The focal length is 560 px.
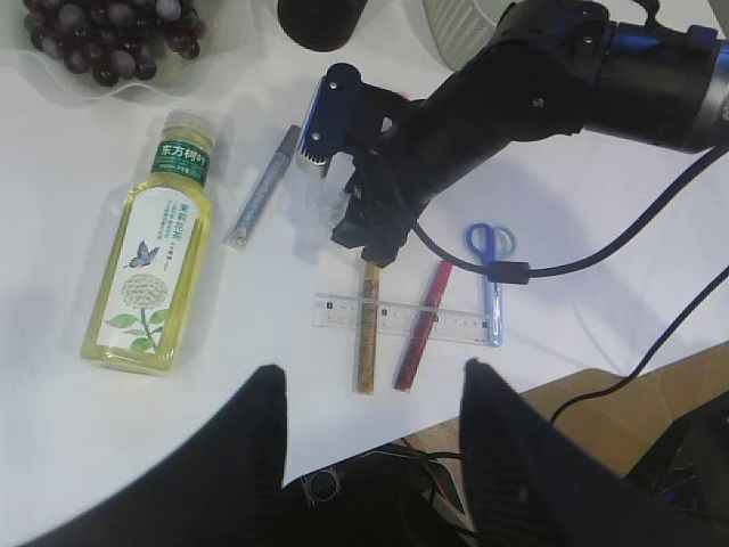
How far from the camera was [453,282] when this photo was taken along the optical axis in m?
0.535

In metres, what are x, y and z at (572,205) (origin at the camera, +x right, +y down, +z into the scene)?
(0.225, -0.053, 0.610)

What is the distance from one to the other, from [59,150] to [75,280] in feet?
0.352

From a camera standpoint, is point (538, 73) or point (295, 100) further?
point (295, 100)

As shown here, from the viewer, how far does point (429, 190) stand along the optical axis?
0.360m

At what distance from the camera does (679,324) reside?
0.611 meters

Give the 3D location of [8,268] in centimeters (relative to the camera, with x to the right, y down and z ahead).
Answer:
(-26.0, 1.0, 41.2)

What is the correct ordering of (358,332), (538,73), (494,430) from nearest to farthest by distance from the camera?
(494,430)
(538,73)
(358,332)

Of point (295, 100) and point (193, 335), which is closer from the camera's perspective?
point (193, 335)

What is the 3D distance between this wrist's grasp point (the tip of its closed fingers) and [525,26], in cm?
22.3

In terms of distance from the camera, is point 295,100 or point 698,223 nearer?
point 295,100

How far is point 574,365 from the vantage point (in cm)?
55.3

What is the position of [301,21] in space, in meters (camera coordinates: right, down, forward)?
(-0.060, -0.219, 0.529)

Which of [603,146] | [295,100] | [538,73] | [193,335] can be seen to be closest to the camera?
[538,73]

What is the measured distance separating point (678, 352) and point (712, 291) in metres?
0.097

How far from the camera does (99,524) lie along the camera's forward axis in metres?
0.066

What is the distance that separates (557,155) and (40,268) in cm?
51.2

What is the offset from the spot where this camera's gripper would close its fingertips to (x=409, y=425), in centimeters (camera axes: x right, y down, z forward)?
(3.6, 11.4, 35.9)

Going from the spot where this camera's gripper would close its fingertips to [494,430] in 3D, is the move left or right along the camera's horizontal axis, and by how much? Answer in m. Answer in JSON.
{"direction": "right", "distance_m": 0.019}

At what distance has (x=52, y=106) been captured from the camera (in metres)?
0.456

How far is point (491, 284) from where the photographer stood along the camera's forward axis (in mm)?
538

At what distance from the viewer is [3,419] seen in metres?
0.385

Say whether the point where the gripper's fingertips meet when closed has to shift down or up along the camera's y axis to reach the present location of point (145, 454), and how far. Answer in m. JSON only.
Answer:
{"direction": "down", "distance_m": 0.112}

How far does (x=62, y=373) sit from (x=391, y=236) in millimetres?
255

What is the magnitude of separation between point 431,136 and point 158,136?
26.4cm

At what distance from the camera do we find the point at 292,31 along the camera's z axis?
1.790 feet

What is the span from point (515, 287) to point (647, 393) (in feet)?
3.745
